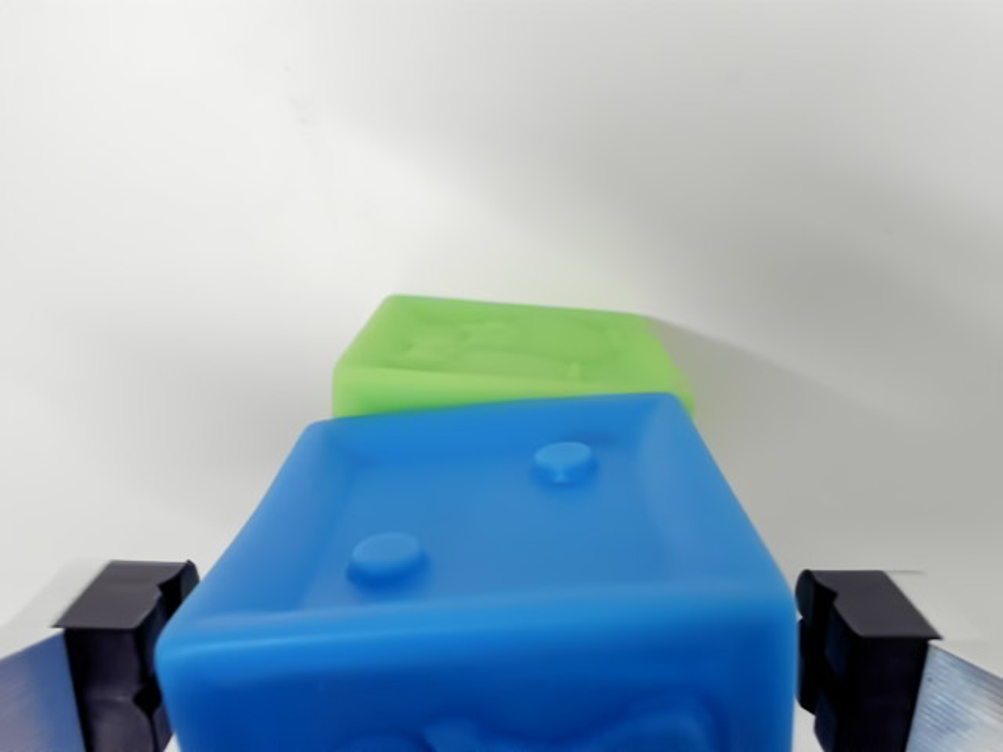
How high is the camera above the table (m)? 0.164 m
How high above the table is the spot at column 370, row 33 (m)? 0.000 m
